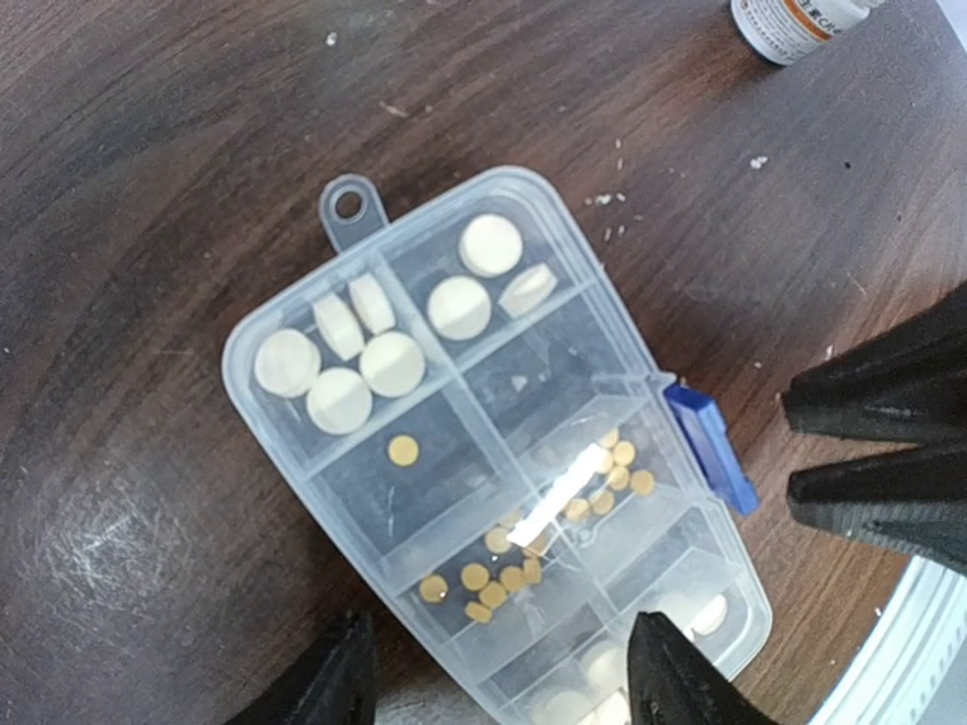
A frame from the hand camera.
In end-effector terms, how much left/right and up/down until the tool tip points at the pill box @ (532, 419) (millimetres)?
6 millimeters right / 35 millimeters up

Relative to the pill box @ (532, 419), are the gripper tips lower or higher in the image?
lower

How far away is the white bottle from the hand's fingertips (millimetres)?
194 millimeters

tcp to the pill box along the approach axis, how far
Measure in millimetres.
30 millimeters

